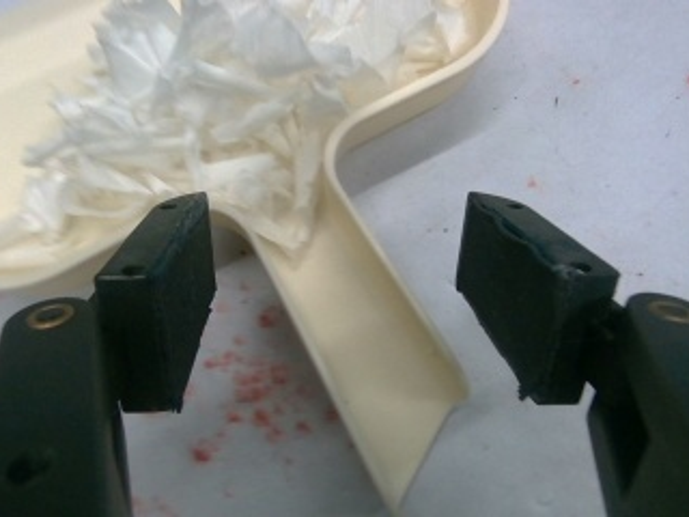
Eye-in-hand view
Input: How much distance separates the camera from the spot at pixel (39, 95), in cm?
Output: 14.1 cm
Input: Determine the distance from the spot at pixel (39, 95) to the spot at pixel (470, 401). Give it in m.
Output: 0.156 m
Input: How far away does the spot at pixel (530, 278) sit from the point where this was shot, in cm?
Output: 7.9 cm
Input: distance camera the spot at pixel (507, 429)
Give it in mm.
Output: 117 mm
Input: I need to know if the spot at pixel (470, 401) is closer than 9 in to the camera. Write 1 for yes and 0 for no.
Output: 1
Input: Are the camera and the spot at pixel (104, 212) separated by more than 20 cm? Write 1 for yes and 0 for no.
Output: 0
